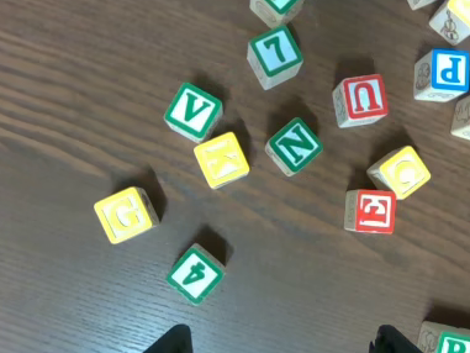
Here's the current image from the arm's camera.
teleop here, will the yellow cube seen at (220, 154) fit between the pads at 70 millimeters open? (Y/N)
Y.
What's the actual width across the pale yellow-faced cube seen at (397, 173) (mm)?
~36 millimeters.
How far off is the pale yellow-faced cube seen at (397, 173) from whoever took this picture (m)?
~0.290 meters.
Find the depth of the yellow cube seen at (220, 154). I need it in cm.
~27.5 centimeters.
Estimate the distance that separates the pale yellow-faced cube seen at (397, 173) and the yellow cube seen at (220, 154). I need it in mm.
~128 millimeters.
